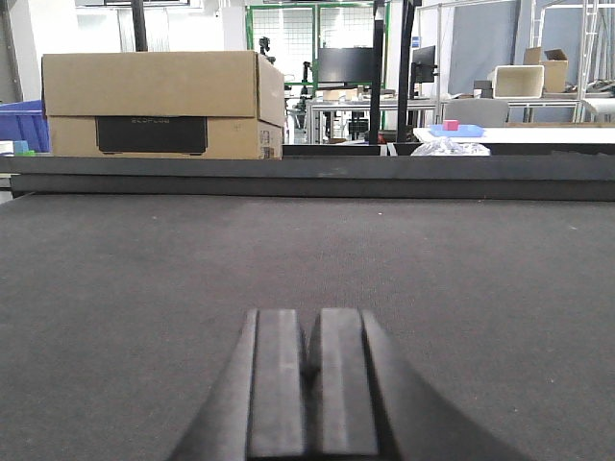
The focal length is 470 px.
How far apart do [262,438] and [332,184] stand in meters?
0.88

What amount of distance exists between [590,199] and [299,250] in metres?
0.58

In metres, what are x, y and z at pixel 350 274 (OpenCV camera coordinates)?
(0.051, 0.072, 0.596)

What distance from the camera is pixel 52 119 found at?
1011 mm

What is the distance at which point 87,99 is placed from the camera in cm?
98.8

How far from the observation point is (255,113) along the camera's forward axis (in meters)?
0.96

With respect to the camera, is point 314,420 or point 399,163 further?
point 399,163

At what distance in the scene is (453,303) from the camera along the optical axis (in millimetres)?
518

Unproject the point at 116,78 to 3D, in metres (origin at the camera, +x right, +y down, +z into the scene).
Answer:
(-0.390, -0.280, 0.972)

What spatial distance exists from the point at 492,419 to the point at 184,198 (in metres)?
0.75

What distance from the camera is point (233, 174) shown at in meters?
0.96

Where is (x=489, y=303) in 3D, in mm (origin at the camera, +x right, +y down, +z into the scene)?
(193, 93, 517)

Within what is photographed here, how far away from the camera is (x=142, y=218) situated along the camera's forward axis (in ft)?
2.76

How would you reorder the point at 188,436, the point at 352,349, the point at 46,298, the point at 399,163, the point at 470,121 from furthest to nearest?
the point at 470,121
the point at 399,163
the point at 46,298
the point at 352,349
the point at 188,436

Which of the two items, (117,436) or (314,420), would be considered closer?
(314,420)

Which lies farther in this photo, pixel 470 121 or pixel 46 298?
pixel 470 121

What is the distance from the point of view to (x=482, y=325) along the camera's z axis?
47.3 cm

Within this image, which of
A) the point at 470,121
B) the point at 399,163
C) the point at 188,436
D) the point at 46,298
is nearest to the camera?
the point at 188,436

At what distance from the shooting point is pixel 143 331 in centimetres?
47.2

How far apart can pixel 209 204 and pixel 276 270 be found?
1.175 feet

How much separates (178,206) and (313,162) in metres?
0.28

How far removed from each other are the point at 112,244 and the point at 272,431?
27.54 inches

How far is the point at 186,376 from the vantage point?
40.1 cm
